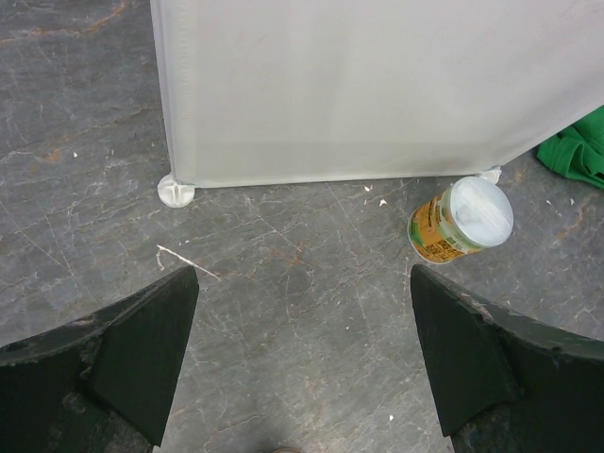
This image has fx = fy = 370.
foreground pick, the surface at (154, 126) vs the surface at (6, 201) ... surface at (6, 201)
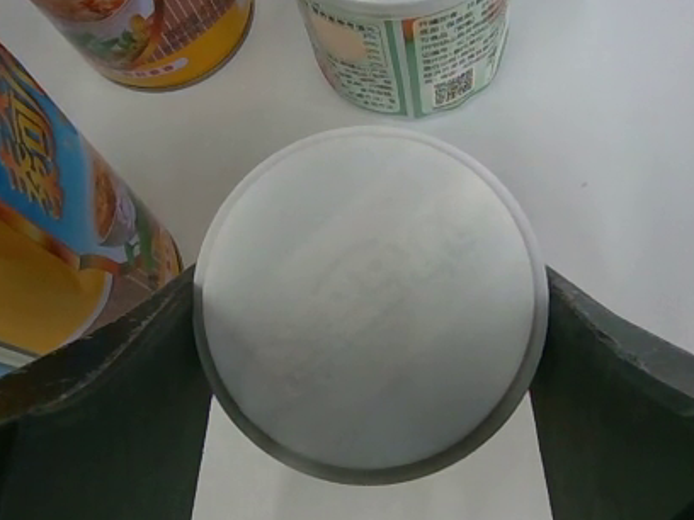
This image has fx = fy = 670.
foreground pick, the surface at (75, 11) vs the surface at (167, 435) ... surface at (167, 435)
